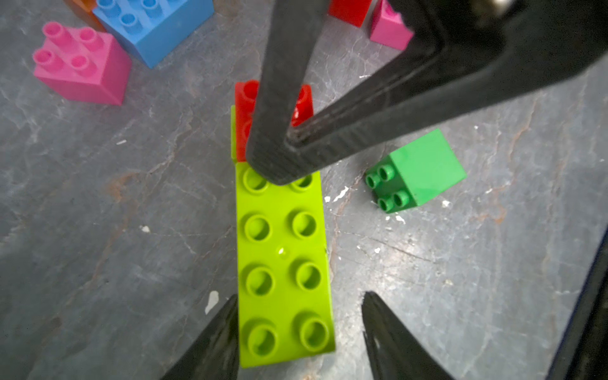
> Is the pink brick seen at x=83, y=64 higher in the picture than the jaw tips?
Yes.
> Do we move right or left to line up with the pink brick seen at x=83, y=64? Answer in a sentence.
It's left for the pink brick seen at x=83, y=64.
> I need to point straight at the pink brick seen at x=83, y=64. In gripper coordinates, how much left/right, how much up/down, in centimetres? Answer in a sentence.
It's 12.1 centimetres to the left and 9.3 centimetres up in the gripper's frame.
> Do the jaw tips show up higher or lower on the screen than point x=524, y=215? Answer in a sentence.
In the 2D image, the jaw tips appear lower than point x=524, y=215.
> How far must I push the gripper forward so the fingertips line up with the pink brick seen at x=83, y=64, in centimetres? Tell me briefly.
Roughly 7.3 centimetres.
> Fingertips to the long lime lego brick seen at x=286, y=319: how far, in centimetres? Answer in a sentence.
It measures 2.7 centimetres.
